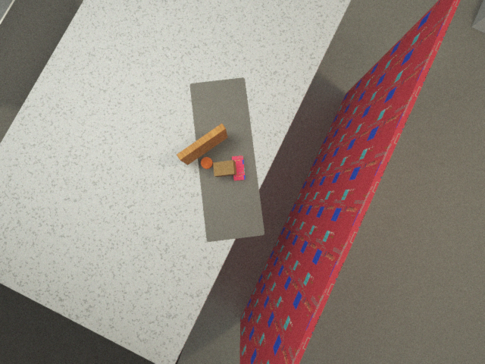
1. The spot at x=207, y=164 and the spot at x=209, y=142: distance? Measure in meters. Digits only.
0.099
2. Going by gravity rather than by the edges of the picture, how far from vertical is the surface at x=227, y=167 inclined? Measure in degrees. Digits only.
77
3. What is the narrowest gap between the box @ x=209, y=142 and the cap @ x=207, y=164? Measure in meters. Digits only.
0.015
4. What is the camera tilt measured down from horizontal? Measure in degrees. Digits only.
86
